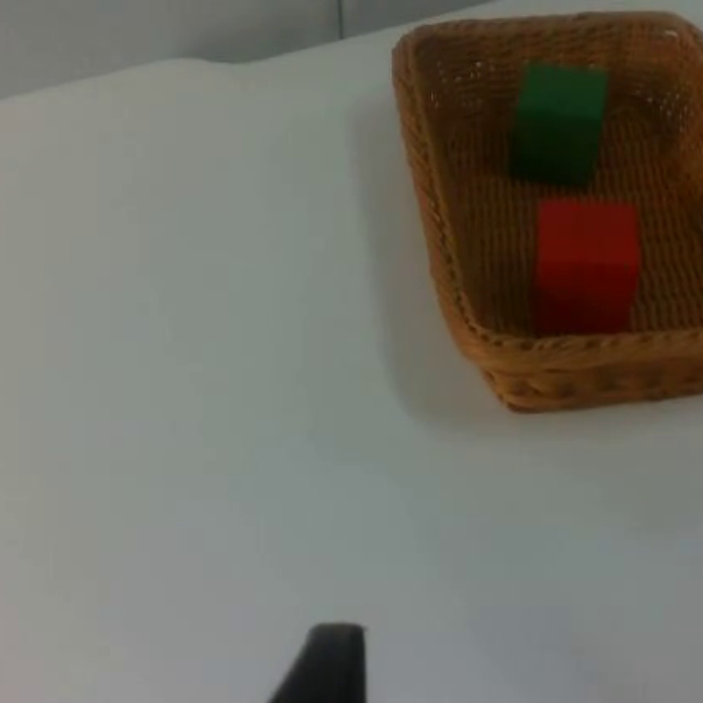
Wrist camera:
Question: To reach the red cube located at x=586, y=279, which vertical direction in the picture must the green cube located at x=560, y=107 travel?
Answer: Down.

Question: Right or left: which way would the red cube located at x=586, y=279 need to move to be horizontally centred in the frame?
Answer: Left.

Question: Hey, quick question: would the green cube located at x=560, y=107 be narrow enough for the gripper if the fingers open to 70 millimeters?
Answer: Yep.

